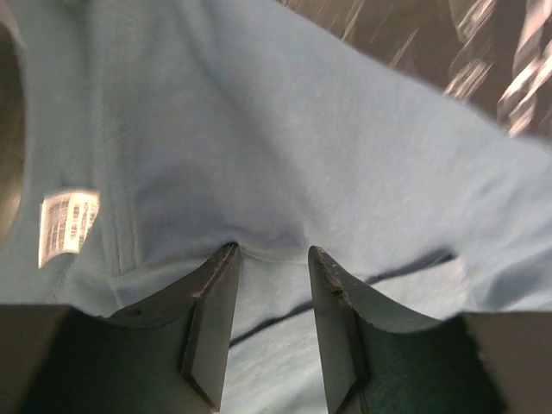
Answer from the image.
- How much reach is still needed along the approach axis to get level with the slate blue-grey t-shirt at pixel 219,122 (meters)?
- approximately 0.034 m
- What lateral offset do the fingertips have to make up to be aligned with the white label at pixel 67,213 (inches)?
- left by 3.1 in
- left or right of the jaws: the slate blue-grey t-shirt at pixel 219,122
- left
